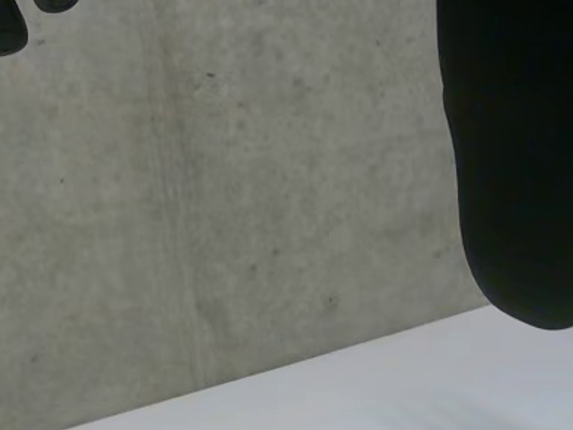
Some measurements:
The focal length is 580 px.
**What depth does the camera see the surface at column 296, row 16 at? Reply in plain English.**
Depth: 81.0 cm.

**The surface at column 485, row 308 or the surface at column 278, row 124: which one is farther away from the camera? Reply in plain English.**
Farther: the surface at column 485, row 308

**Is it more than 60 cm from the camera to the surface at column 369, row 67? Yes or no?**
yes

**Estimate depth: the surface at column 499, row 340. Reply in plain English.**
Estimated at 85.3 cm.

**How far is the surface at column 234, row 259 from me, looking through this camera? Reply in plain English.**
Around 81.1 cm.

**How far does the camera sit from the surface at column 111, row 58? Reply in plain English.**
71.3 cm from the camera.

